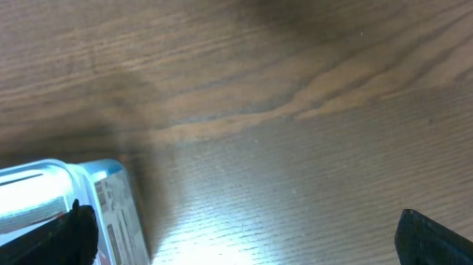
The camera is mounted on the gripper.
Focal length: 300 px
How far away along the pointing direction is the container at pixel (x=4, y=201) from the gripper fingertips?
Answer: Close to 0.101 meters.
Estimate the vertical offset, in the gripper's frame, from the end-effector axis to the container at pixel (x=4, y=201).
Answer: Shift 0.072 meters down.
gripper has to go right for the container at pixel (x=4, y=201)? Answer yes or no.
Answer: no
